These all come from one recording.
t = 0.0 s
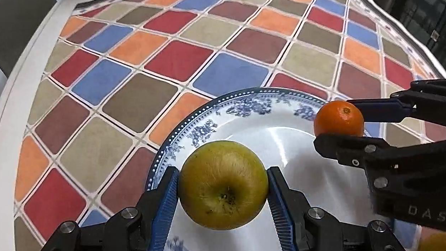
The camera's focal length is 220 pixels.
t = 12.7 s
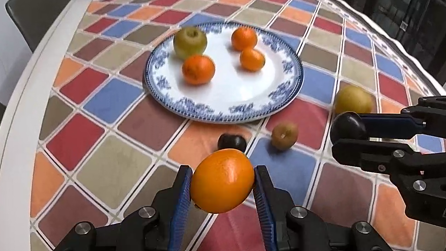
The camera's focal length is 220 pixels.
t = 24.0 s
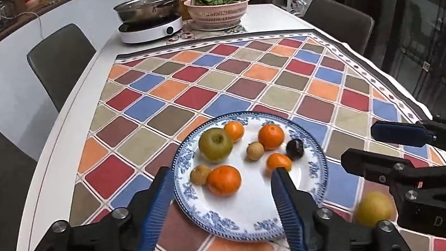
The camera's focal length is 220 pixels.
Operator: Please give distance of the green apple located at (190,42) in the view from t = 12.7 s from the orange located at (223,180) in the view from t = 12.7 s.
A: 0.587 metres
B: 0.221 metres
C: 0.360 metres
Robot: B: 0.221 metres
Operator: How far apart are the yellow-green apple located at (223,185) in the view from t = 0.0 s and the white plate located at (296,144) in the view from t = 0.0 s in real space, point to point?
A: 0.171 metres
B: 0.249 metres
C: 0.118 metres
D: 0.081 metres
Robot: C: 0.118 metres
